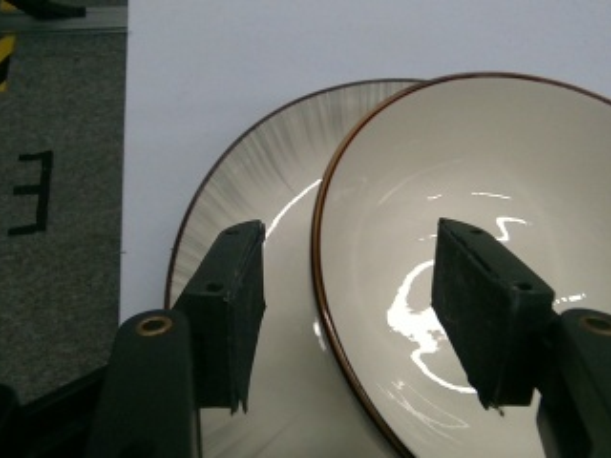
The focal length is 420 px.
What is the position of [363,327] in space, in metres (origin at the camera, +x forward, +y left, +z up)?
(0.153, -0.022, -0.036)

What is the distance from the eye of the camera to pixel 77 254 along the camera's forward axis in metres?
0.87

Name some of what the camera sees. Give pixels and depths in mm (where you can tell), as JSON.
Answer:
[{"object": "white bowl", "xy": [522, 250]}, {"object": "plate", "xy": [272, 191], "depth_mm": 166}]

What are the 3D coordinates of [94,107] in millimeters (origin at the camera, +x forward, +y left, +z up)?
(1038, 529, 304)

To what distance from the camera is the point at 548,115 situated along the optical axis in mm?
124

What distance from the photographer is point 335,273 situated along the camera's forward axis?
157 millimetres

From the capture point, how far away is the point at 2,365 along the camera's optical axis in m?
0.77

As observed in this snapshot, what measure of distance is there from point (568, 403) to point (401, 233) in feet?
0.35

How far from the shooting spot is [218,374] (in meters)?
0.07

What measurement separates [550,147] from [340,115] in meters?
0.08

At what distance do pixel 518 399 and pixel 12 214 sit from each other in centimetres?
107.0

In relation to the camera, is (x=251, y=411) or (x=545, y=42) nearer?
(x=251, y=411)

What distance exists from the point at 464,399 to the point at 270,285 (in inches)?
3.14

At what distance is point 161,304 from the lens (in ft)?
0.51

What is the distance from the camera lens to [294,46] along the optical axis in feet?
0.73

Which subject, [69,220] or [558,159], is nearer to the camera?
[558,159]

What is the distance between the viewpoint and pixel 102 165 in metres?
0.97

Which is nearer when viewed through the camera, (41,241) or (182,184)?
(182,184)
